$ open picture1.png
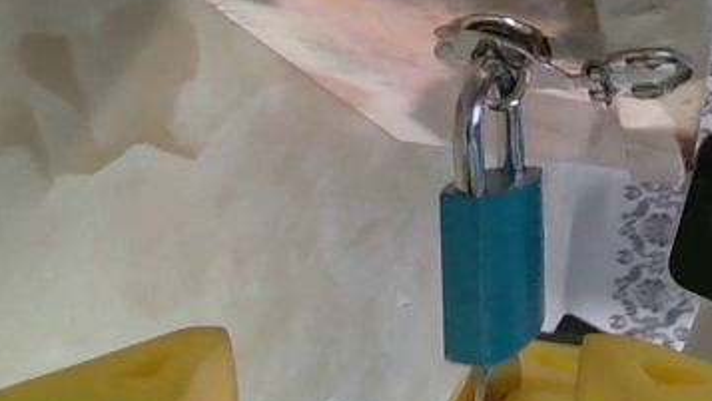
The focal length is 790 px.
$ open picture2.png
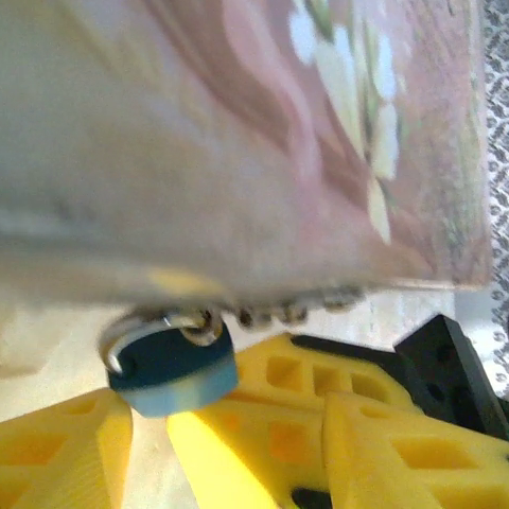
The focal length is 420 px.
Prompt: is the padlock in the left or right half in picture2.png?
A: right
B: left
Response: B

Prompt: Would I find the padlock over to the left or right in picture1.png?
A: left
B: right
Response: B

